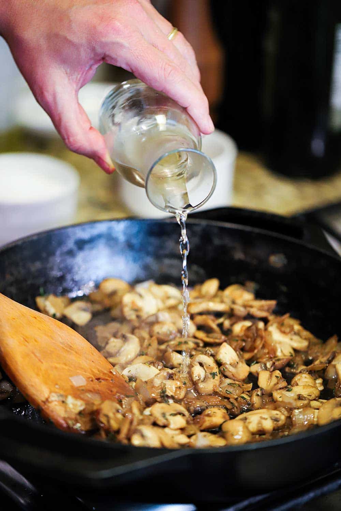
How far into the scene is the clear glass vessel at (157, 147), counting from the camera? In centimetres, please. Approx. 56.3 cm
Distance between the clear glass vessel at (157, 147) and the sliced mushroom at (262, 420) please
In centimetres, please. Approx. 19.2 cm
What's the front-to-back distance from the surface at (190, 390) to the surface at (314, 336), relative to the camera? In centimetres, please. Approx. 9.3 cm
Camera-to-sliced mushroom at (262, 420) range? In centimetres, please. Approx. 53.7 cm
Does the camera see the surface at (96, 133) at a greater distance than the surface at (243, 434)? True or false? True
